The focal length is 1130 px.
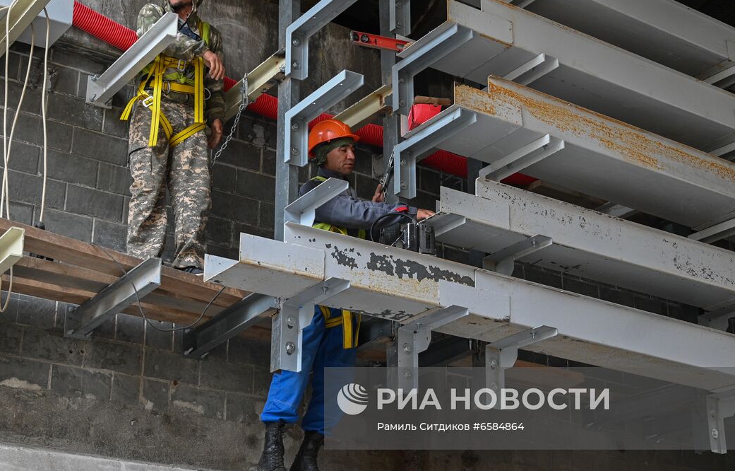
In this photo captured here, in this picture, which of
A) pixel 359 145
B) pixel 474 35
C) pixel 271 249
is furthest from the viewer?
pixel 359 145

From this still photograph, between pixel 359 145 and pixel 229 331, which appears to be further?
pixel 359 145

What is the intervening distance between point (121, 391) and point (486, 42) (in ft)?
10.3

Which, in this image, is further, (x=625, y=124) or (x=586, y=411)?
(x=586, y=411)

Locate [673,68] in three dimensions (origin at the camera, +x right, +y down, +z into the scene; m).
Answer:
(2.28, -1.24, 8.48)

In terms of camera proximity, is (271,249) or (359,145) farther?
(359,145)

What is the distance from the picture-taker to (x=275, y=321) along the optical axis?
6.25 meters

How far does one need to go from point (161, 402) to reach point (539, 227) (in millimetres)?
2640

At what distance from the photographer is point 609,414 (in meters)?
9.21

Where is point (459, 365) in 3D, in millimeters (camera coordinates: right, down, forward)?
(650, 924, 8096)

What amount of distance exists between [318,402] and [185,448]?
36.4 inches

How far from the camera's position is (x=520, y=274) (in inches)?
372

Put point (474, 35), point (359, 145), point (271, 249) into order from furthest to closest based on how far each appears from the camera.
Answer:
point (359, 145)
point (474, 35)
point (271, 249)

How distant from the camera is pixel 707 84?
7960 mm

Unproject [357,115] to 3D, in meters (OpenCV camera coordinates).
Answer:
(-0.07, -0.86, 8.12)

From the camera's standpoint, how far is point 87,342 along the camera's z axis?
706 cm

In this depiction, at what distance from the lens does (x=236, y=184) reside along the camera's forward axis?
809 centimetres

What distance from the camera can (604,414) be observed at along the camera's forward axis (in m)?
9.24

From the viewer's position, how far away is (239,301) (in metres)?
6.89

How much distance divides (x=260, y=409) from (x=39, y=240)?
2351mm

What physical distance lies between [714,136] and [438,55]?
2.37 m

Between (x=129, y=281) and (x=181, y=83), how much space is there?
1624 mm

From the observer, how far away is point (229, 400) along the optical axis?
24.8 feet
